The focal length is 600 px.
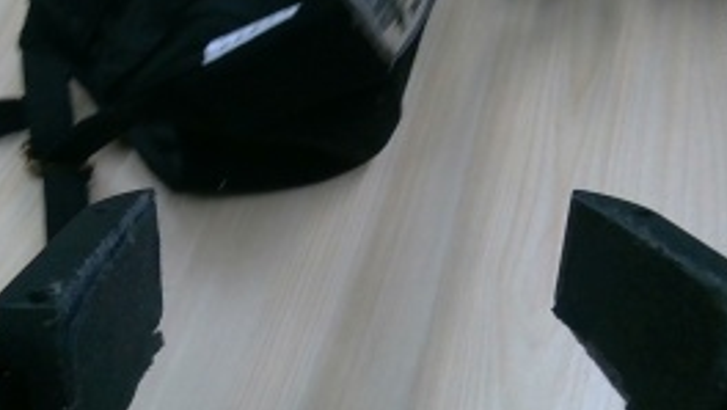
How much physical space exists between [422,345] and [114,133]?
13.3cm

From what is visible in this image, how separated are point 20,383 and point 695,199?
0.25m

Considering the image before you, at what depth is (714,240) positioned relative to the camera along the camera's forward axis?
241 millimetres

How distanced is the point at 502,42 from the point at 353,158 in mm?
107

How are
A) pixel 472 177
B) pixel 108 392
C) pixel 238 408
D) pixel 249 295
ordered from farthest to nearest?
pixel 472 177
pixel 249 295
pixel 238 408
pixel 108 392

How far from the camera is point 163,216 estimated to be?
23.4 centimetres

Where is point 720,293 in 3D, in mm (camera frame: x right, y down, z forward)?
(41, 10, 73)

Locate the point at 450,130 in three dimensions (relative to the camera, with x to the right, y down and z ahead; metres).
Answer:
(0.037, -0.033, 0.264)

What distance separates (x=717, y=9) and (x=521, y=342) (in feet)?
0.70

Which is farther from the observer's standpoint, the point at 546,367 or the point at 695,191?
the point at 695,191

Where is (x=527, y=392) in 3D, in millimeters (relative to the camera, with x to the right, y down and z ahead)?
(54, 63, 207)

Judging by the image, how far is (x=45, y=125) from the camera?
0.757 ft

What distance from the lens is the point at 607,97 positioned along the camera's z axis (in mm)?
278

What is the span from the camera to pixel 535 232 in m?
0.24

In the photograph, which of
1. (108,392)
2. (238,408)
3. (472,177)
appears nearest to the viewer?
(108,392)

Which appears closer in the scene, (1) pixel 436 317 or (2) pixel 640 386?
(2) pixel 640 386

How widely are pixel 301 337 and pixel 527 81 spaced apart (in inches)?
6.23

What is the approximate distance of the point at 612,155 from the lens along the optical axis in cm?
26.1

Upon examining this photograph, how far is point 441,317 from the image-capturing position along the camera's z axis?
0.720ft

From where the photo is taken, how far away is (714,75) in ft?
0.94

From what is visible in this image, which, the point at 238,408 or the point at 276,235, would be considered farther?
the point at 276,235

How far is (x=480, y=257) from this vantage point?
0.764 feet

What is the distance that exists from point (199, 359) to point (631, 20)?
259 millimetres
